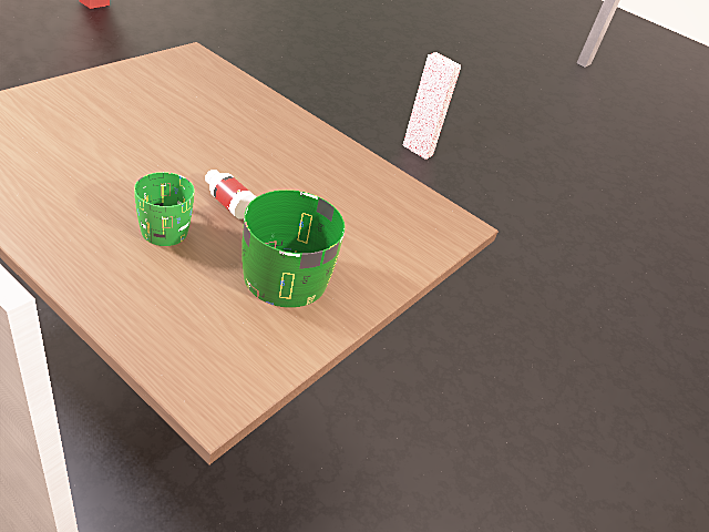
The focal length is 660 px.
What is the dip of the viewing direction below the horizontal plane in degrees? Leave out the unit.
41
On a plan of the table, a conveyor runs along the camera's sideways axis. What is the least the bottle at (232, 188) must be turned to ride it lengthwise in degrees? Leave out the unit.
46
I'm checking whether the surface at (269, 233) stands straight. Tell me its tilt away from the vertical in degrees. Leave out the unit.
6
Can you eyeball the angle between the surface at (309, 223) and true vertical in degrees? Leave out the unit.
3
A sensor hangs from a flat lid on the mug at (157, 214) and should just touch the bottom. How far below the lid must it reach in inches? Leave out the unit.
3.6
